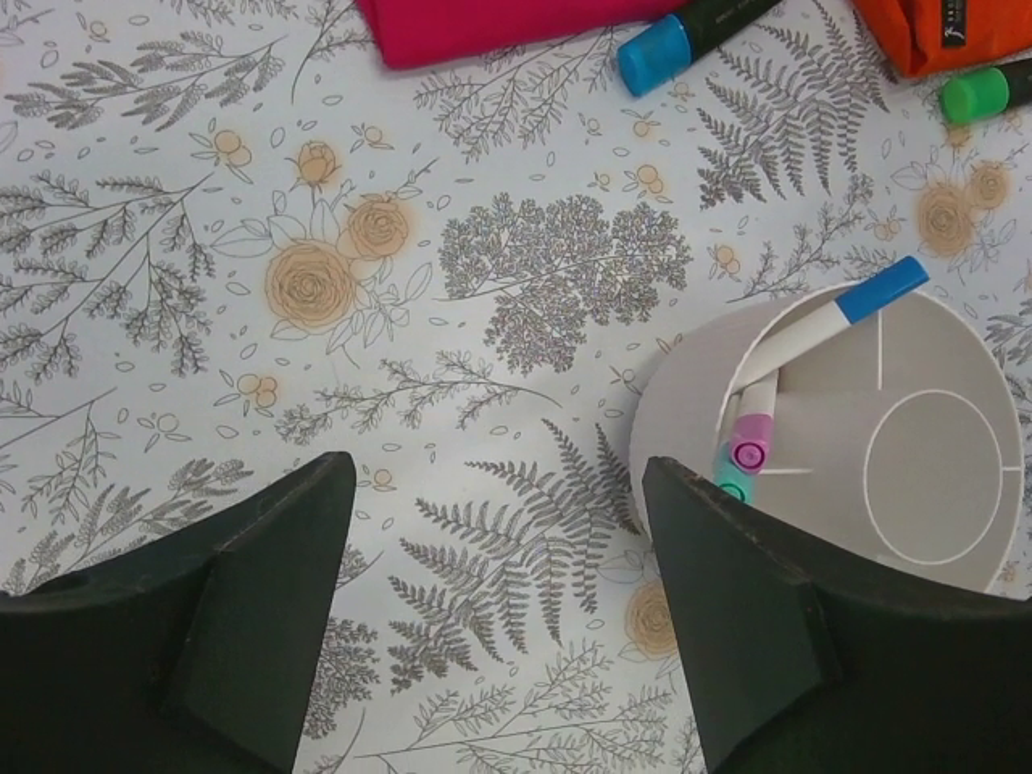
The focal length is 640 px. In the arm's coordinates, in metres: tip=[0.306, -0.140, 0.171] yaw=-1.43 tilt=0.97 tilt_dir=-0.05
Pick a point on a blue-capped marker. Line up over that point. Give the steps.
Blue-capped marker: at (700, 24)
Going straight down, the gripper lands at: (414, 452)
Error right in the image ≈ 0.136 m
Error up in the image ≈ 0.212 m
Image right, in the arm's axes = (cos(yaw), sin(yaw)) = (cos(-1.43), sin(-1.43)) = (0.140, -0.990)
Image up, in the arm's axes = (-sin(yaw), cos(yaw)) = (0.990, 0.140)
Move = error right × image right + error up × image up = 0.136 × (0.140, -0.990) + 0.212 × (0.990, 0.140) = (0.229, -0.105) m
Goal = tip + move = (0.306, -0.140) + (0.229, -0.105) = (0.535, -0.245) m
Distance to move = √(0.229² + (-0.105)²) = 0.252 m
Lined up before moving (within 0.02 m)? 0.252 ≥ 0.02, so no
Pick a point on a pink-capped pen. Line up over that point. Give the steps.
Pink-capped pen: at (753, 426)
Going straight down, the gripper lands at: (414, 452)
Error right in the image ≈ 0.098 m
Error up in the image ≈ 0.010 m
Image right, in the arm's axes = (cos(yaw), sin(yaw)) = (cos(-1.43), sin(-1.43)) = (0.140, -0.990)
Image up, in the arm's axes = (-sin(yaw), cos(yaw)) = (0.990, 0.140)
Move = error right × image right + error up × image up = 0.098 × (0.140, -0.990) + 0.010 × (0.990, 0.140) = (0.024, -0.096) m
Goal = tip + move = (0.306, -0.140) + (0.024, -0.096) = (0.330, -0.236) m
Distance to move = √(0.024² + (-0.096)²) = 0.099 m
Lined up before moving (within 0.02 m)? 0.099 ≥ 0.02, so no
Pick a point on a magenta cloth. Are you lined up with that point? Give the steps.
Magenta cloth: at (416, 33)
Going straight down, the gripper lands at: (414, 452)
Error right in the image ≈ -0.004 m
Error up in the image ≈ 0.189 m
Image right, in the arm's axes = (cos(yaw), sin(yaw)) = (cos(-1.43), sin(-1.43)) = (0.140, -0.990)
Image up, in the arm's axes = (-sin(yaw), cos(yaw)) = (0.990, 0.140)
Move = error right × image right + error up × image up = -0.004 × (0.140, -0.990) + 0.189 × (0.990, 0.140) = (0.187, 0.030) m
Goal = tip + move = (0.306, -0.140) + (0.187, 0.030) = (0.493, -0.110) m
Distance to move = √(0.187² + 0.030²) = 0.189 m
Lined up (within 0.02 m)? 0.189 ≥ 0.02, so no
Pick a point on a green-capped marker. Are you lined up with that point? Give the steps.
Green-capped marker: at (976, 95)
Going straight down, the gripper lands at: (414, 452)
Error right in the image ≈ 0.317 m
Error up in the image ≈ 0.204 m
Image right, in the arm's axes = (cos(yaw), sin(yaw)) = (cos(-1.43), sin(-1.43)) = (0.140, -0.990)
Image up, in the arm's axes = (-sin(yaw), cos(yaw)) = (0.990, 0.140)
Move = error right × image right + error up × image up = 0.317 × (0.140, -0.990) + 0.204 × (0.990, 0.140) = (0.246, -0.285) m
Goal = tip + move = (0.306, -0.140) + (0.246, -0.285) = (0.552, -0.425) m
Distance to move = √(0.246² + (-0.285)²) = 0.376 m
Lined up (within 0.02 m)? 0.376 ≥ 0.02, so no
